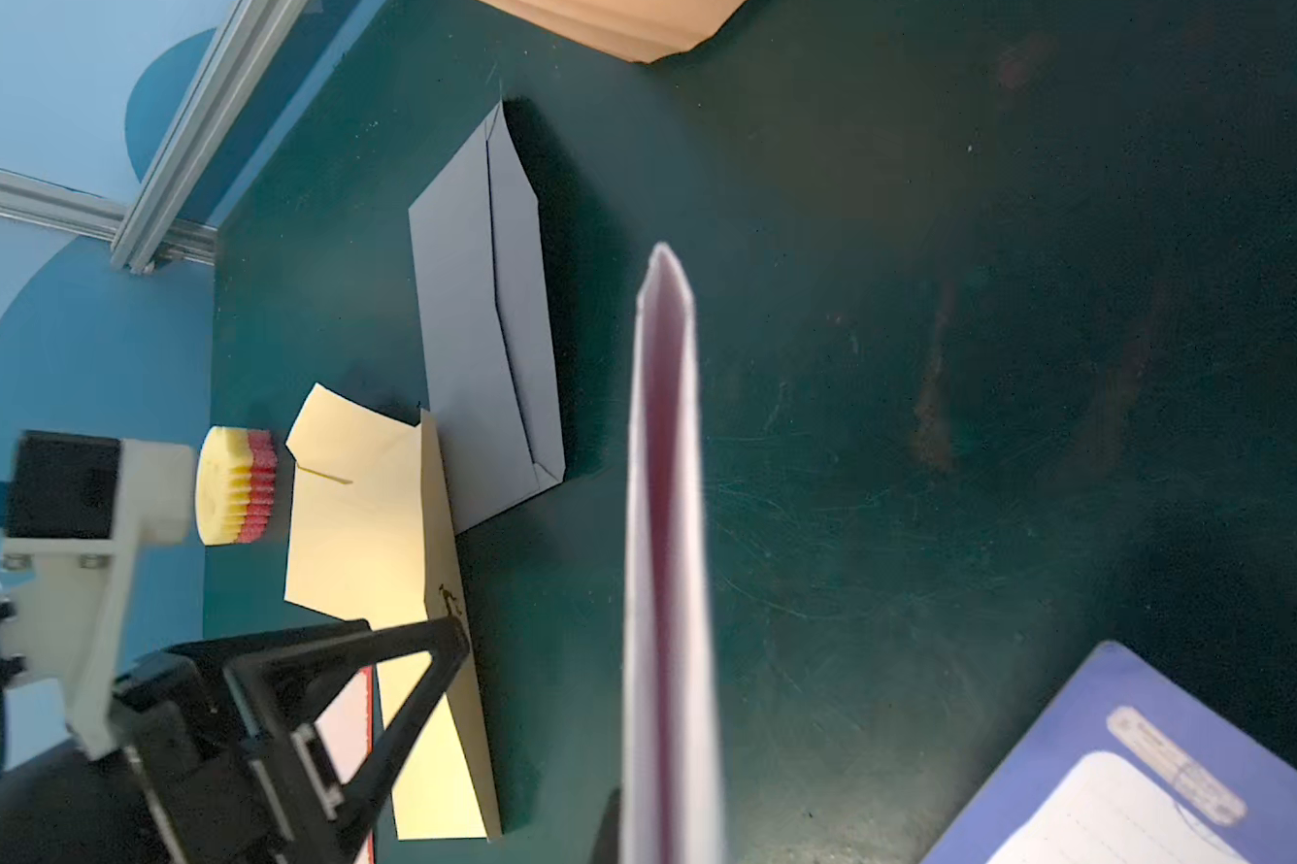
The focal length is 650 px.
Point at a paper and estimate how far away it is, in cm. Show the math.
Pixel: (491, 379)
Endpoints: (465, 144), (505, 508)
Size in pixels = sqrt((505 - 465)^2 + (508 - 144)^2) = 366 px
True size ≈ 21.3 cm
Distance from the camera = focal length * true size / size in pixels = 650 * 21.3 / 366 = 37.8 cm
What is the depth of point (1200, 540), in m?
0.16
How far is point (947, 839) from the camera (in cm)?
17.4
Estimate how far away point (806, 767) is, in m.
0.22
